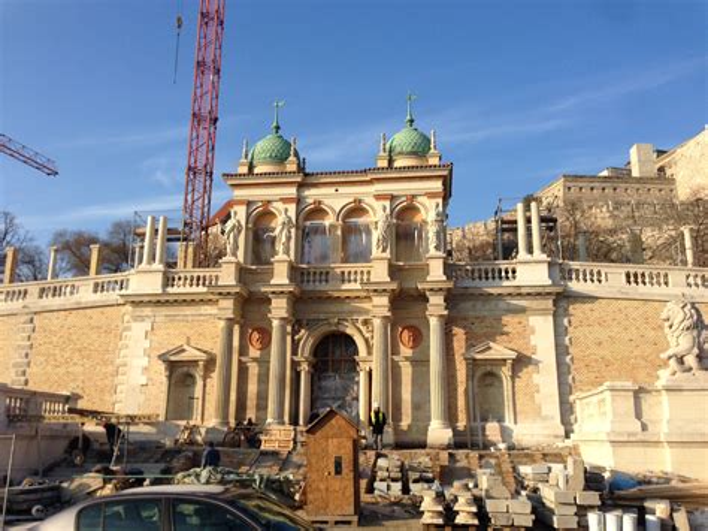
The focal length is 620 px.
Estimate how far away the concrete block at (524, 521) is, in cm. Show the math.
Opposite edges: (512, 518), (534, 518)
Real size ≈ 38.0 cm
Size in the image = 534 − 512 = 22 px
Depth = focal length × real size / size in the image = 620 × 38.0 / 22 = 1070.9 cm
